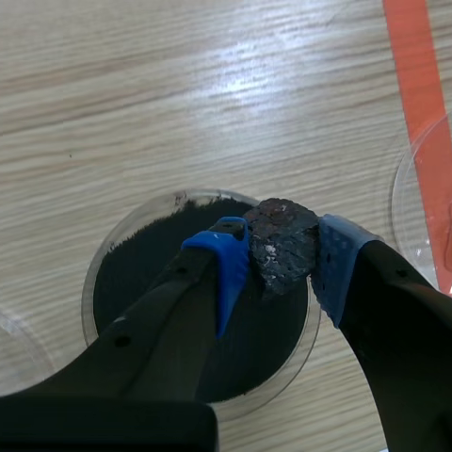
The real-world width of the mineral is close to 2.6cm.
